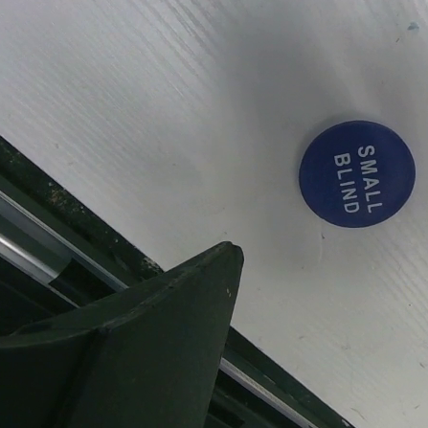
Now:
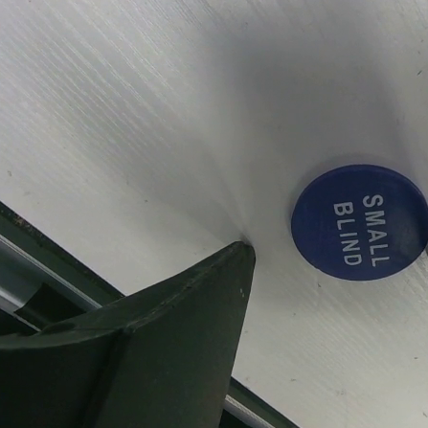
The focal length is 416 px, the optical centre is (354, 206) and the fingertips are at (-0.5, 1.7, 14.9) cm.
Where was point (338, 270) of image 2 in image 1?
[340, 218]
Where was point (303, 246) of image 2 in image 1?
[309, 198]
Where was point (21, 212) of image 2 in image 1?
[63, 182]
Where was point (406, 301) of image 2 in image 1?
[398, 246]
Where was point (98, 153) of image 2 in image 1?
[134, 123]
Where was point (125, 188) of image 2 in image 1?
[156, 152]
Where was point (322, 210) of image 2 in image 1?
[324, 163]
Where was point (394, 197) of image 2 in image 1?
[384, 147]
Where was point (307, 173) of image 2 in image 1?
[310, 131]
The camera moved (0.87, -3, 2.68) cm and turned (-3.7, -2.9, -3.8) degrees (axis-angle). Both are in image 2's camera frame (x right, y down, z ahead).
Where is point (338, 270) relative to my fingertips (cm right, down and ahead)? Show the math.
In image 1: (340, 218)
Lens distortion: small
With the camera's turn undone = (340, 218) rotated by (3.7, 2.9, 3.8) degrees = (361, 191)
Parallax in y = 191 - 270 = -79 px
Pixels from centre = 191 - 206 = -15 px
Depth = (focal length * move down - pixels from centre * move ahead) / parallax = (416 * (-3) - (-15) * 2.68) / (-79) = (-1248 - (-40.2)) / (-79) = -1207.8 / (-79) = 15.3 cm
Right of the camera = (x - centre x) * depth / focal length = (338 - 354) * 15.3 / 416 = -0.6 cm
Down from the camera = (y - centre y) * depth / focal length = (270 - 206) * 15.3 / 416 = 2.4 cm
From the fingertips = (right, down, depth) - fingertips = (-0.6, 2.4, 15.3) - (-0.5, 1.7, 14.9) = (-0.1, 0.7, 0.4) cm
Is that point where the fingertips would close? yes
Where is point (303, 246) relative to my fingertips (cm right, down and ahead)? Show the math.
In image 1: (309, 198)
Lens distortion: small
With the camera's turn undone = (309, 198) rotated by (3.7, 2.9, 3.8) degrees = (332, 169)
Parallax in y = 169 - 246 = -77 px
Pixels from centre = 169 - 206 = -37 px
Depth = (focal length * move down - pixels from centre * move ahead) / parallax = (416 * (-3) - (-37) * 2.68) / (-77) = (-1248 - (-99.16)) / (-77) = -1148.84 / (-77) = 14.9 cm
Right of the camera = (x - centre x) * depth / focal length = (303 - 354) * 14.9 / 416 = -1.8 cm
Down from the camera = (y - centre y) * depth / focal length = (246 - 206) * 14.9 / 416 = 1.4 cm
From the fingertips = (right, down, depth) - fingertips = (-1.8, 1.4, 14.9) - (-0.5, 1.7, 14.9) = (-1.3, -0.3, 0.0) cm
Is that point where the fingertips would close? yes
